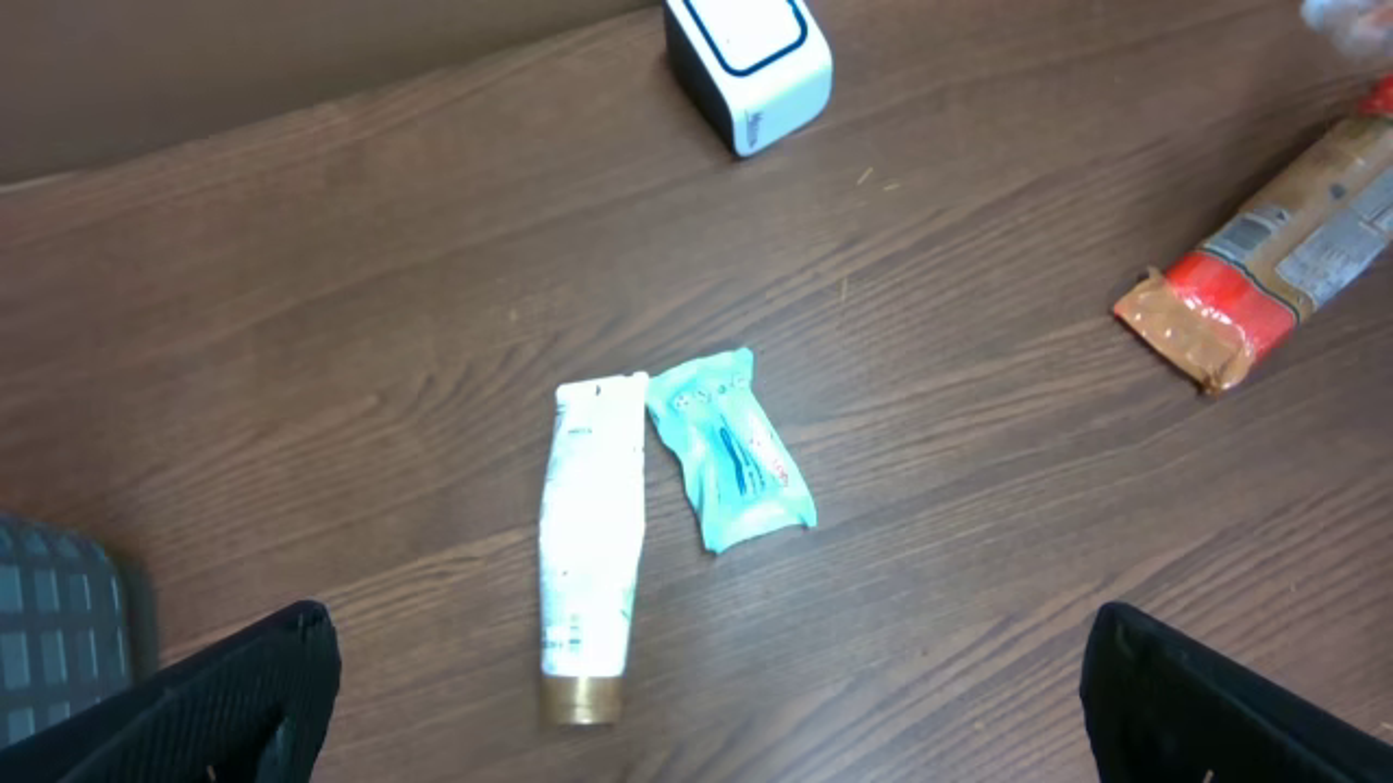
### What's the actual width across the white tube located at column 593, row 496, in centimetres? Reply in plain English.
The white tube located at column 593, row 496 has a width of 6.1 centimetres.

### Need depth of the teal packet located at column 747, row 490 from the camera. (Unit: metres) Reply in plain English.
From where the picture was taken, the teal packet located at column 747, row 490 is about 0.454 metres away.

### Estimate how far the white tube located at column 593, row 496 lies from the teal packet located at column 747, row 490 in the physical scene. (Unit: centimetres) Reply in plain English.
In the real scene, the teal packet located at column 747, row 490 and the white tube located at column 593, row 496 are separated by 9.8 centimetres, point to point.

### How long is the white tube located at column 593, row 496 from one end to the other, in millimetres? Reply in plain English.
Measured along its longest side, the white tube located at column 593, row 496 is about 213 millimetres.

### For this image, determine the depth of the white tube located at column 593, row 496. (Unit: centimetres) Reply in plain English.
The z-distance from the camera to the white tube located at column 593, row 496 is 44.7 centimetres.

